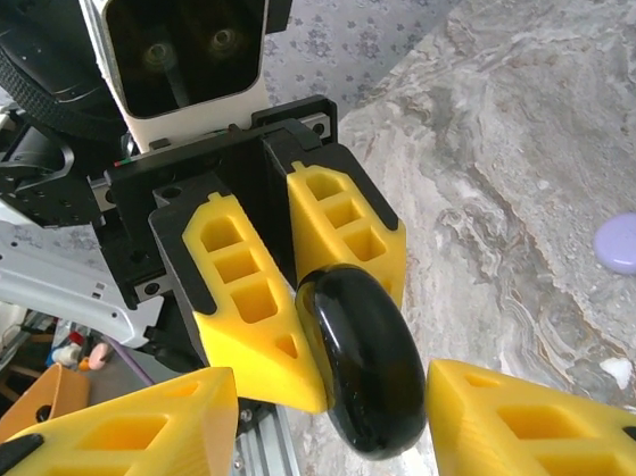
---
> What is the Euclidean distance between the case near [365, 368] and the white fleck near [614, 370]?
12.0 in
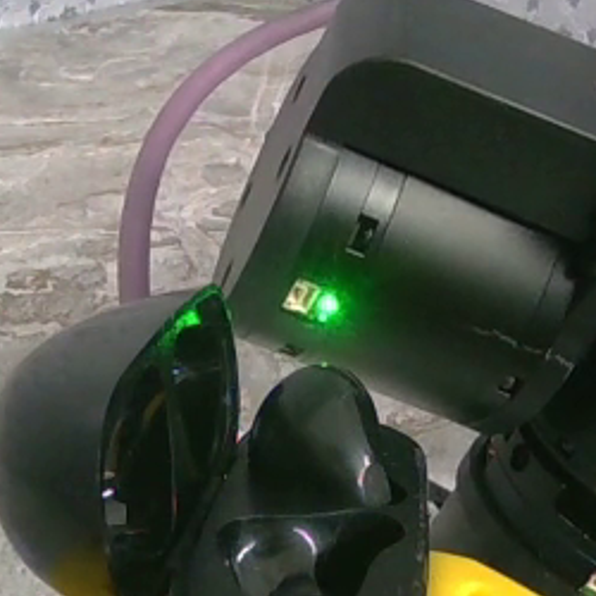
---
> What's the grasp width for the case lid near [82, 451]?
0.8 in
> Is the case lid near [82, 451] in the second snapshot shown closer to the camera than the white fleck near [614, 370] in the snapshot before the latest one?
yes
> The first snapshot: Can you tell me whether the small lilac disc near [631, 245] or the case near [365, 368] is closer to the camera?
the case
